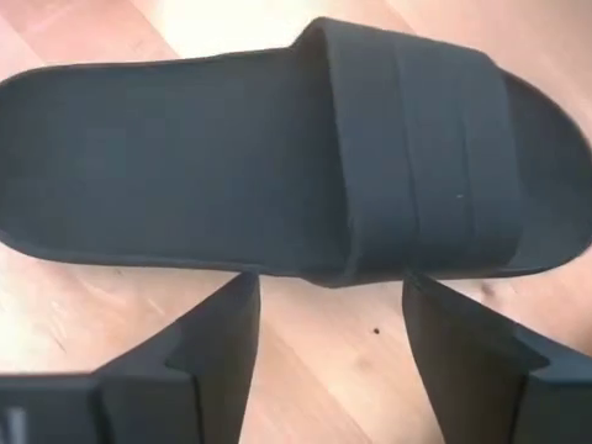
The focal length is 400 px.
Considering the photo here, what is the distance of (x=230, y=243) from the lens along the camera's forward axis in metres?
0.143

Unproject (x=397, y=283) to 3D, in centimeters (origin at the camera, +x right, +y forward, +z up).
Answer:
(4.5, 17.7, -2.7)

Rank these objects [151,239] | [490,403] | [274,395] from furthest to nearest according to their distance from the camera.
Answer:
[274,395] → [151,239] → [490,403]

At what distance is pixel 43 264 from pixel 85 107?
0.230ft

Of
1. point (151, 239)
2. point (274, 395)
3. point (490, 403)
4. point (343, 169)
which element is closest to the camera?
point (490, 403)

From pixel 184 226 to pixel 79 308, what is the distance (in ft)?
0.217

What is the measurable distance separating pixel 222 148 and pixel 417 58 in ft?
0.240

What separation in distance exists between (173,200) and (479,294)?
137 millimetres

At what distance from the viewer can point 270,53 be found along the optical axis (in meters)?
0.152

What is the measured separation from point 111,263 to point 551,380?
0.440ft

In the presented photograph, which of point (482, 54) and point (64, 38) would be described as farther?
point (64, 38)

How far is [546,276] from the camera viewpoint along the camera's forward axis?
7.14 inches

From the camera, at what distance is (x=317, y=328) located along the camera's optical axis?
0.173m

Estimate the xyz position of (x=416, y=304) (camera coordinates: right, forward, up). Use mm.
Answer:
(28, 94, -19)

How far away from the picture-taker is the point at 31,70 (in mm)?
145

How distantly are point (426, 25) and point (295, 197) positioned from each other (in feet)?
0.371

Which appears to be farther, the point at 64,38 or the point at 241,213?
the point at 64,38

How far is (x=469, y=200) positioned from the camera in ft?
0.406

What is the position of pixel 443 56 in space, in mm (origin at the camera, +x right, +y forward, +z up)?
(49, 132, 55)

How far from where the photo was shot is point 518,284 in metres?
0.180

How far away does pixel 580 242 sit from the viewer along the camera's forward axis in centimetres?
15.7

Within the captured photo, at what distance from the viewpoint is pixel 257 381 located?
0.169 meters
